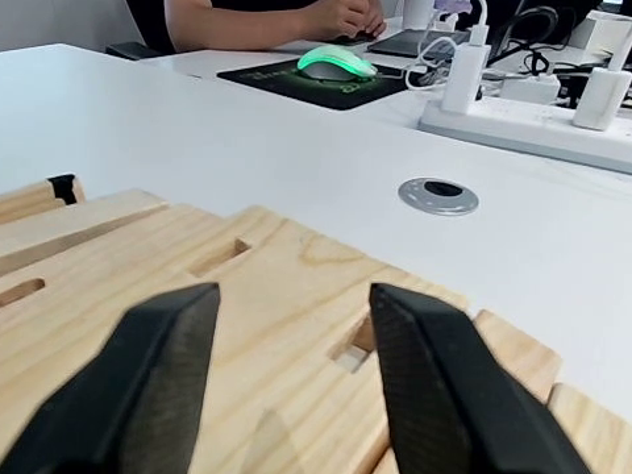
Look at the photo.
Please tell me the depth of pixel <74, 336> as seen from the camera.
14.2 cm
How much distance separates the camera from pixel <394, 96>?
59.7 cm
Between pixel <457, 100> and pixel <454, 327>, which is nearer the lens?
pixel <454, 327>
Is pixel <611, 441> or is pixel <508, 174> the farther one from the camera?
pixel <508, 174>
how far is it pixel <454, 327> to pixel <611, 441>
10.7 cm
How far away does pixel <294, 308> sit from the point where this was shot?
16.8 cm
